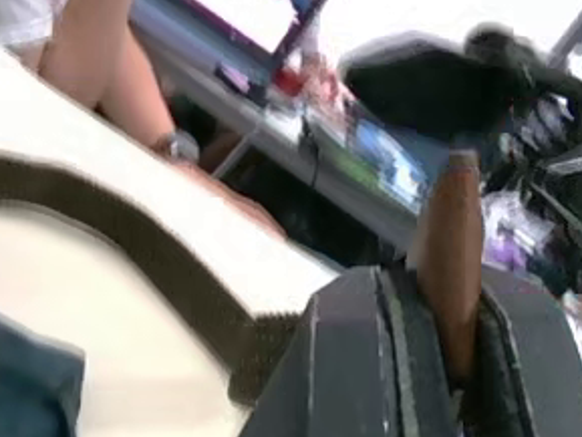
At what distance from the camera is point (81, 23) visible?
84.9 cm

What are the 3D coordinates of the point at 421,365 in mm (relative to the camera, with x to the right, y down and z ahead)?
(11, 13, 68)

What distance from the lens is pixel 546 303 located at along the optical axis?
7.7 centimetres

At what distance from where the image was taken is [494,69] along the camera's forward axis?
0.232 meters

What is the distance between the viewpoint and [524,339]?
0.230ft

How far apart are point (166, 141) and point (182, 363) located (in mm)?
464

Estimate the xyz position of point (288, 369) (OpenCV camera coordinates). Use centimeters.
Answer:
(0.0, 1.3, 7.0)

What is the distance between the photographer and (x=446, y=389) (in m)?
0.065

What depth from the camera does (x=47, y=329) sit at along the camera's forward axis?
0.335 meters

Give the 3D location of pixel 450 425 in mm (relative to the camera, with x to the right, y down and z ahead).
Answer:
(13, 17, 62)

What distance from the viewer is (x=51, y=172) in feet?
1.384

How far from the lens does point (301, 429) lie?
0.208 feet

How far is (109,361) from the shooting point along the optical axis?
34.1 cm
